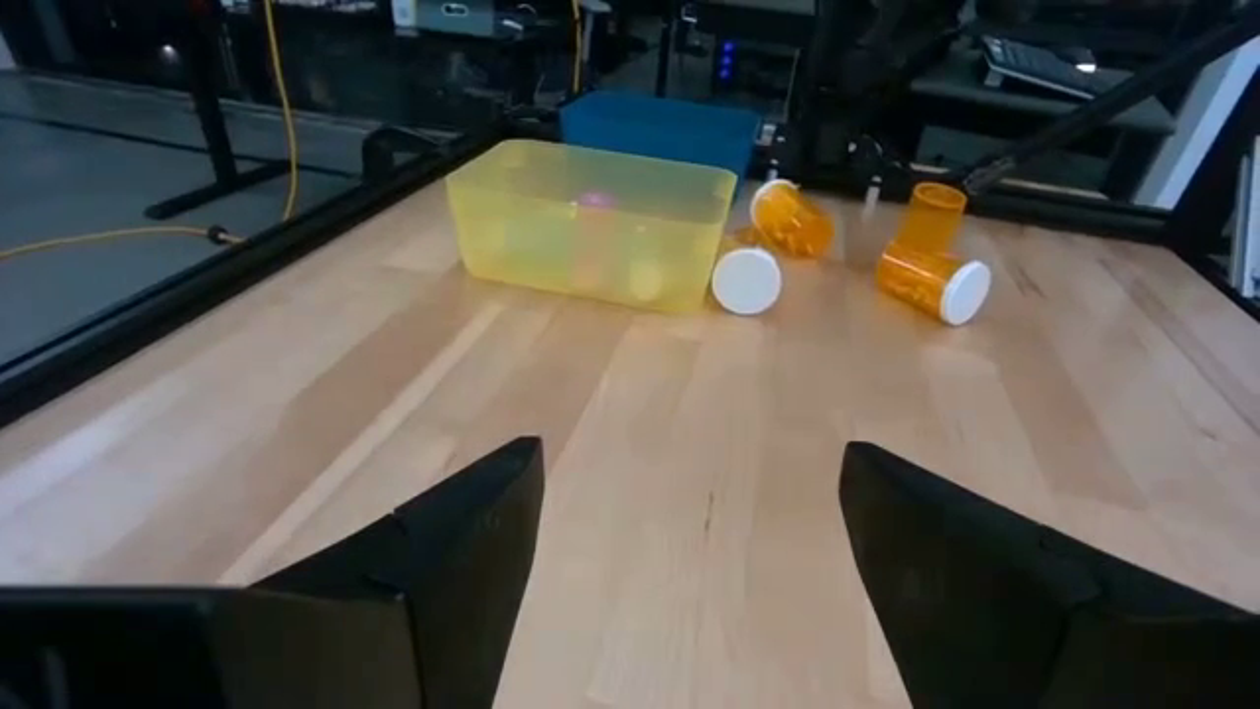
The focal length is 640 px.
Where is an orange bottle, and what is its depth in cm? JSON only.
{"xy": [794, 225], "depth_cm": 54.6}
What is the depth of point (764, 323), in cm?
45.3
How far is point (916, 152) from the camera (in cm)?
108.3
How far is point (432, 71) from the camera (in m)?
3.274
